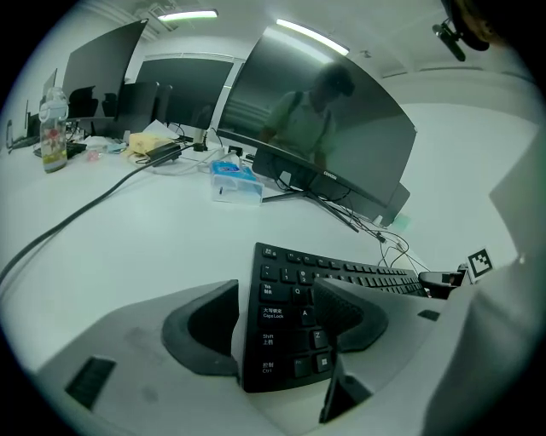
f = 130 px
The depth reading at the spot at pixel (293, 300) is 0.092 meters.
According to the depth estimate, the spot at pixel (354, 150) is 0.302 meters from the camera.
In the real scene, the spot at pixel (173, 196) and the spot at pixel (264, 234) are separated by 0.170 meters, point to point.
